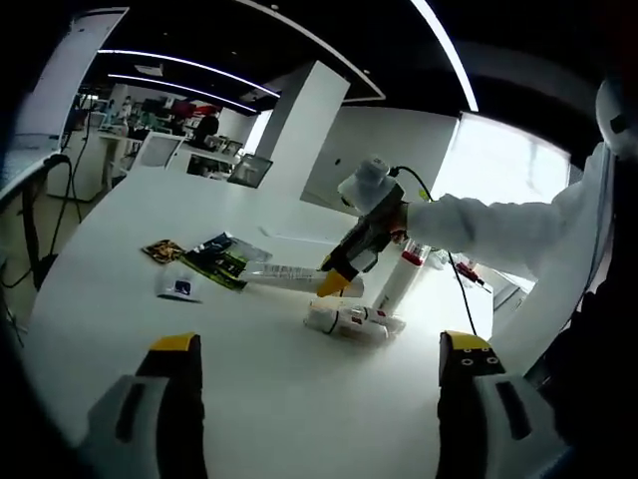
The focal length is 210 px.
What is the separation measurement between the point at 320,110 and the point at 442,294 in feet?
9.779

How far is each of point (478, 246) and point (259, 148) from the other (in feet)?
10.684

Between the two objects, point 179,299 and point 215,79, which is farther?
point 215,79

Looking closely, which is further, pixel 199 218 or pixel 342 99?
pixel 342 99

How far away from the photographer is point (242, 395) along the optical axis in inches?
5.38

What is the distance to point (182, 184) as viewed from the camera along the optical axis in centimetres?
62.6

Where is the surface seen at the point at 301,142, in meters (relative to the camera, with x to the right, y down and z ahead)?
(-0.298, -1.396, 2.785)

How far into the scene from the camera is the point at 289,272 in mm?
304

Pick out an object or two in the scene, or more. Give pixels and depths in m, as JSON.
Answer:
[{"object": "white table", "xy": [249, 379], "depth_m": 0.157}, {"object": "red cap", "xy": [411, 257], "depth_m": 0.331}, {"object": "tube", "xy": [284, 274], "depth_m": 0.301}]

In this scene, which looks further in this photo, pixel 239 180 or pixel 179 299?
pixel 239 180

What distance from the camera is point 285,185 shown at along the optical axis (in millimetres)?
2966

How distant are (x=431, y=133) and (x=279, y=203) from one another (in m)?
2.694

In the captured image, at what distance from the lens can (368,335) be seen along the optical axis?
0.271 metres

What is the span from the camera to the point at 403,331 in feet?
1.104

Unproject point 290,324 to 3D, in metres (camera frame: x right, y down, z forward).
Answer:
(-0.042, 0.112, 0.258)

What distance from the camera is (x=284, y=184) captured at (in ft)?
9.686

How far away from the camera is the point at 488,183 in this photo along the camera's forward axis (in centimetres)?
191.0

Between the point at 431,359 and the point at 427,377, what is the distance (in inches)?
2.09
